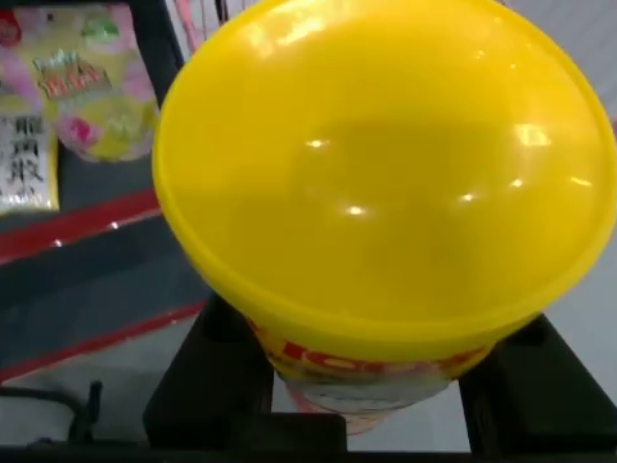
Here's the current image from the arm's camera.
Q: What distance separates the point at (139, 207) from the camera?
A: 61.2 cm.
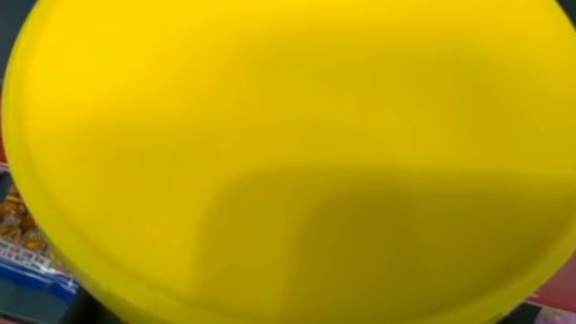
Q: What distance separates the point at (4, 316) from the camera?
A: 59.4 cm.
